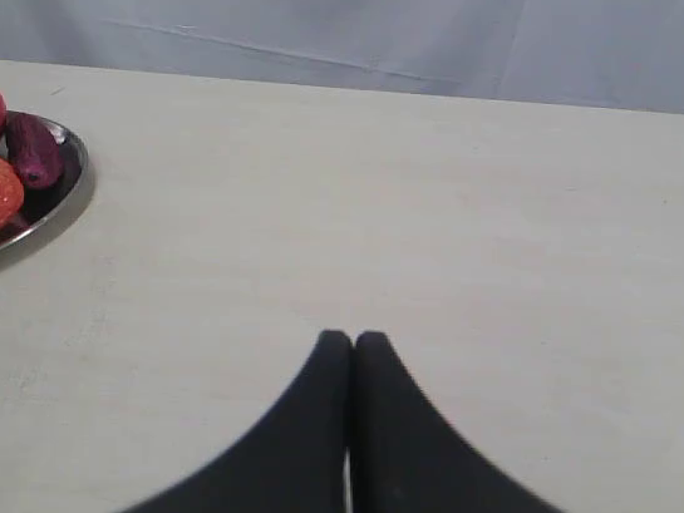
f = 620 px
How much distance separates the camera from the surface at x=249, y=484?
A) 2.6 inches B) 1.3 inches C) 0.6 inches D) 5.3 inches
A) 2.6 inches
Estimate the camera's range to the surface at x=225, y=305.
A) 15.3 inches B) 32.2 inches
A) 15.3 inches
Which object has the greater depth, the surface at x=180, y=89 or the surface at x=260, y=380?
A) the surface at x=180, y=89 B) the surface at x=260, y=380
A) the surface at x=180, y=89
